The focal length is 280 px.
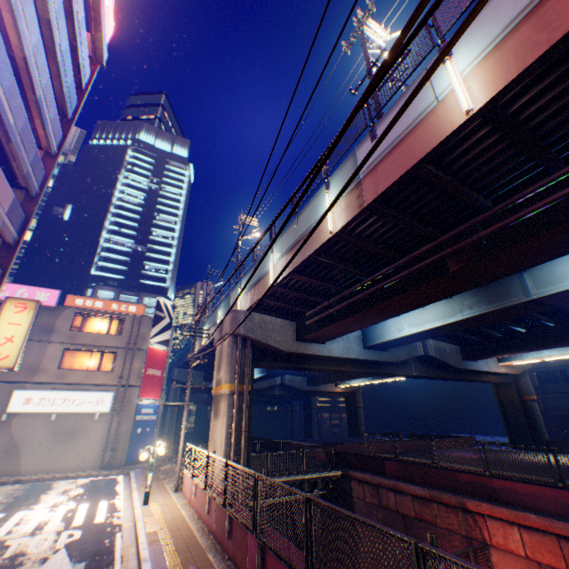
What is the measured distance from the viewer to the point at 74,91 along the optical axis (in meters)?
18.0

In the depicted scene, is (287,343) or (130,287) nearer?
(287,343)

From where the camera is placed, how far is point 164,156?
219 ft

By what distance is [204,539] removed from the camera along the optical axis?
8789 mm

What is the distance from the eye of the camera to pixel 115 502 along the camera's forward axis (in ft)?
43.7

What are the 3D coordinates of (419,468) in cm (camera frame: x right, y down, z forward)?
(692, 948, 1462)

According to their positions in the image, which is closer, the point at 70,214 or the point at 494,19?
the point at 494,19

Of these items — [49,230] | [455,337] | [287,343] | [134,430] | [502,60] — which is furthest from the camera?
[49,230]

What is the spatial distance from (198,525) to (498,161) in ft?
47.6

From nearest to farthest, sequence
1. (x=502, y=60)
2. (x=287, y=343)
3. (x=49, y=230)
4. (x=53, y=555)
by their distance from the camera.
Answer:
(x=502, y=60)
(x=53, y=555)
(x=287, y=343)
(x=49, y=230)

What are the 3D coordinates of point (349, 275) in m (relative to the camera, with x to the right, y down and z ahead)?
(3.04, -0.43, 13.23)

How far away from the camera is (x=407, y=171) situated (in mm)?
7488

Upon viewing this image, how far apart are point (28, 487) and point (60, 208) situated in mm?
51310

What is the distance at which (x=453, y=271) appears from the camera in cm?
954

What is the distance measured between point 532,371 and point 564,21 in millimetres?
45561

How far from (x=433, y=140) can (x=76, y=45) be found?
2220cm

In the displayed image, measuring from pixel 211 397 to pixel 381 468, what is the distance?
7095 cm

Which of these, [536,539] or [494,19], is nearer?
[494,19]

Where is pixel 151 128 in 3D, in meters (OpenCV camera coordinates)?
(-31.74, -37.26, 67.94)

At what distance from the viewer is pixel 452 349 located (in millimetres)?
24922

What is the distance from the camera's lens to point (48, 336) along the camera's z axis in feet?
72.4

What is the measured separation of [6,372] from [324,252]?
79.5ft

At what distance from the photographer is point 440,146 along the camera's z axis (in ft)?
22.3
